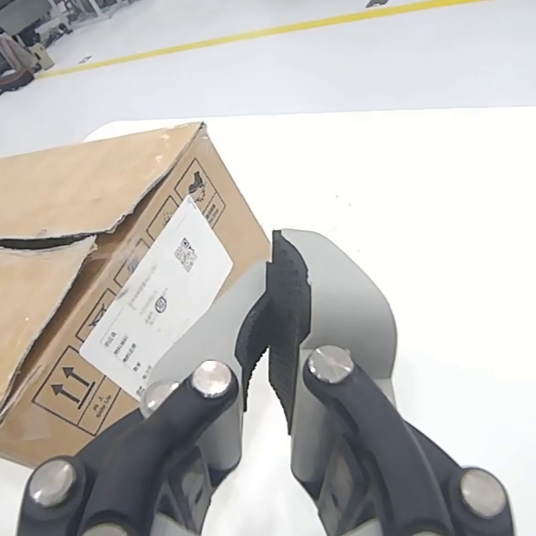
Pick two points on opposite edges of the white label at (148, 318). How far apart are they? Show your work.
Actual size ≈ 12.7 cm
Endpoints: (107, 376), (213, 230)
Size in the image = √((213 − 107)² + (376 − 230)²) = 180 px
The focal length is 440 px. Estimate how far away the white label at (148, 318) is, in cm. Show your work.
Depth = focal length × actual size ÷ size in the image = 440 × 12.7 ÷ 180 = 31.0 cm
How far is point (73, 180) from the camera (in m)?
0.334
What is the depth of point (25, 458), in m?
0.215
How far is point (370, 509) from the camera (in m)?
0.069
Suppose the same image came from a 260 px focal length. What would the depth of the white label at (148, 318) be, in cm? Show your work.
Depth = focal length × actual size ÷ size in the image = 260 × 12.7 ÷ 180 = 18.3 cm
